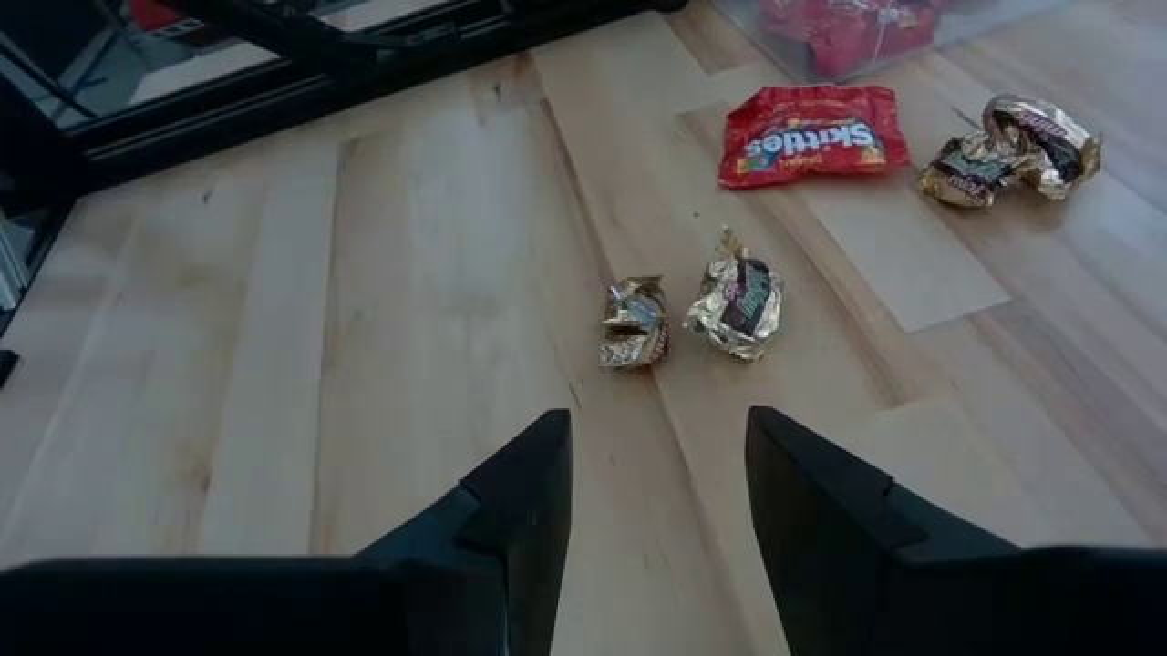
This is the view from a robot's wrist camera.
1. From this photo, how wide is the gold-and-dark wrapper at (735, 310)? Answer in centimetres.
3.1 cm
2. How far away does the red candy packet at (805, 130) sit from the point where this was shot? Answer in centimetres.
28.1 cm
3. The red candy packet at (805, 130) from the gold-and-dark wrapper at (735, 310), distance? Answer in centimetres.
11.9 cm
